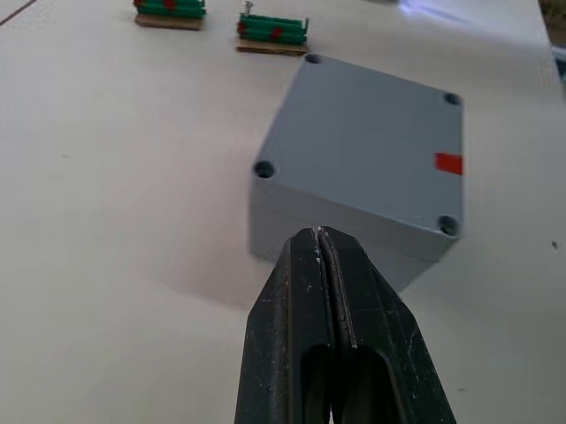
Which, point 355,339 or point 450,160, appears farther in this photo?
point 450,160

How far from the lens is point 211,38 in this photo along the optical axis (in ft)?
0.80

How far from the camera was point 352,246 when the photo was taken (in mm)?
79

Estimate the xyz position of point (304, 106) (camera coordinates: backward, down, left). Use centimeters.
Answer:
(-13.7, -4.1, -0.7)

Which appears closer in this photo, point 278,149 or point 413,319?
point 413,319

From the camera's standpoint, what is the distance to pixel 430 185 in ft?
0.40

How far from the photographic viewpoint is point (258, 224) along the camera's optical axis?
0.14m

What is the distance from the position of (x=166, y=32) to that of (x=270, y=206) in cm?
18.8

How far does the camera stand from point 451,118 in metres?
0.14

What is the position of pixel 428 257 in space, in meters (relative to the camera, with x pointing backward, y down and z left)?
(-0.122, 0.017, -0.050)

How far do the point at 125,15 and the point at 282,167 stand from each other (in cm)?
21.2

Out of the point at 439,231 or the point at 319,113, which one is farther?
the point at 319,113

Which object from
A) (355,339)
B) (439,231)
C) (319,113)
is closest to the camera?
(355,339)

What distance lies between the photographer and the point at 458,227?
112 millimetres

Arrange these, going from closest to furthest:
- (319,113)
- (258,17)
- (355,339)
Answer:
(355,339), (319,113), (258,17)

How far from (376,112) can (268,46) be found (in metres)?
0.14

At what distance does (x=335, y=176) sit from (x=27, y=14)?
247mm

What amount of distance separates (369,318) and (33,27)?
0.904 ft

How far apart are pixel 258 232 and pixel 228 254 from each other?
25 millimetres

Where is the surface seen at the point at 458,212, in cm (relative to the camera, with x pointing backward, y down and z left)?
(-11.5, 0.1, -5.7)

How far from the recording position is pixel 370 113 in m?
0.14

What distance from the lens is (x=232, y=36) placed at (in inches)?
9.78

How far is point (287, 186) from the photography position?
11.3 centimetres
